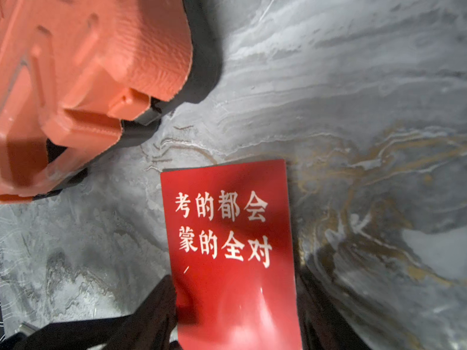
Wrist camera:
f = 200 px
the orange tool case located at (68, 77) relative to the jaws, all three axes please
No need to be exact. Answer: left 3 in, up 3 in and forward 1 in
